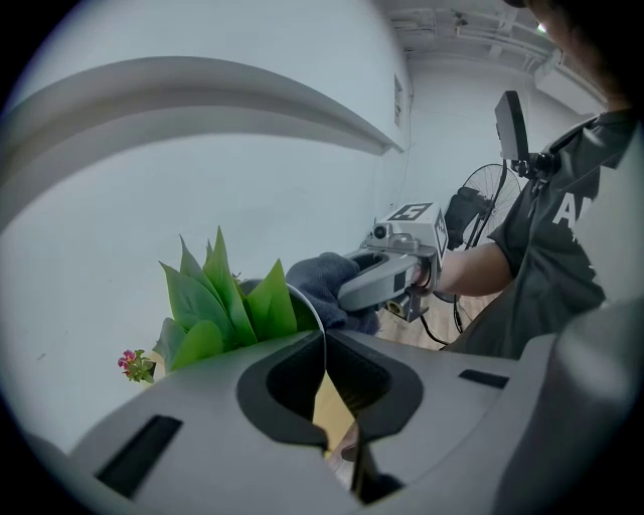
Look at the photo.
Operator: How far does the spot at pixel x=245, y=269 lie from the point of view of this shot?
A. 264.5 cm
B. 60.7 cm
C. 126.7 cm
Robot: B
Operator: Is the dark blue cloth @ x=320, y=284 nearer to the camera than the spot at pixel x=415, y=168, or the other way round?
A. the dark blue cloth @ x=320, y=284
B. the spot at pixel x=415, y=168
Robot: A
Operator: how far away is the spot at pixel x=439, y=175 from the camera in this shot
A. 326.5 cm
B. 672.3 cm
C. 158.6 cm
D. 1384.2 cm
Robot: C
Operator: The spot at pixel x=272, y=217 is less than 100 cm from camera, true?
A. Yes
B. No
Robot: A
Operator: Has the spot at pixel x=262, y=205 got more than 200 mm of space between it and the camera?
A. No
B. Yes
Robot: B
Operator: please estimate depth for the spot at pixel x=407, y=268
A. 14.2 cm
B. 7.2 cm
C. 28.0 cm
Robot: A
